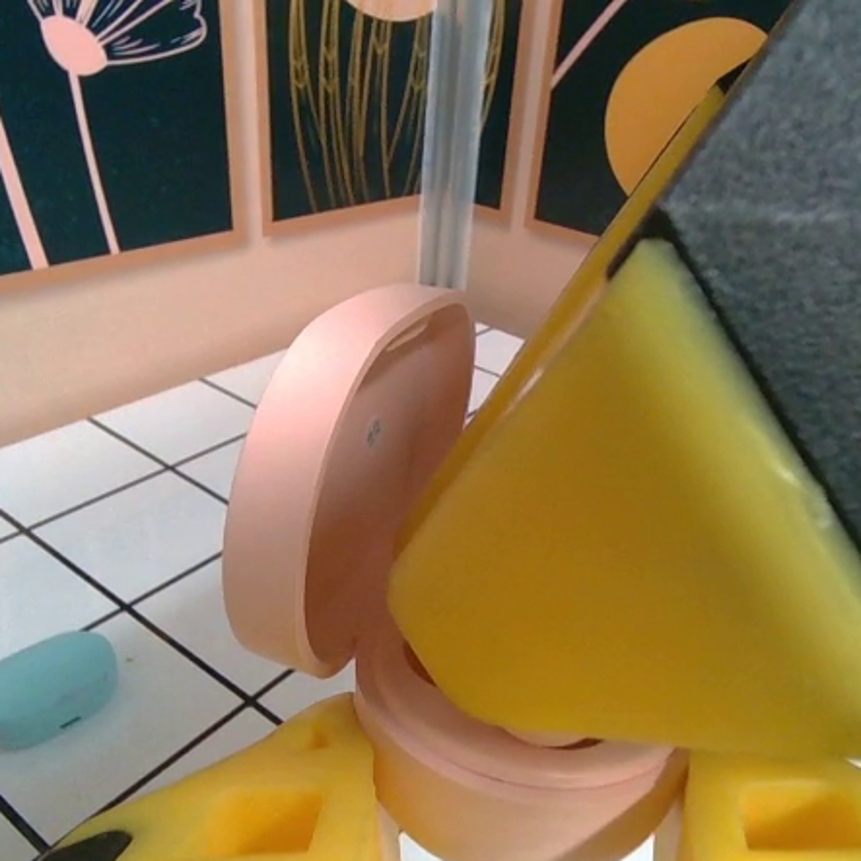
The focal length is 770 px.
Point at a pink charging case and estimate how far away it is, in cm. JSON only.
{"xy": [288, 607], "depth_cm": 7.0}
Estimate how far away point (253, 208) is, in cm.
65.1
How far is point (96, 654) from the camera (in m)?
0.358
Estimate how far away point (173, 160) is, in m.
0.573
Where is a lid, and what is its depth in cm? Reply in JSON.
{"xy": [391, 422], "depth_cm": 9.5}
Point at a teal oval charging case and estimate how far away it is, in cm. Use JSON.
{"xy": [51, 685], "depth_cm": 34.0}
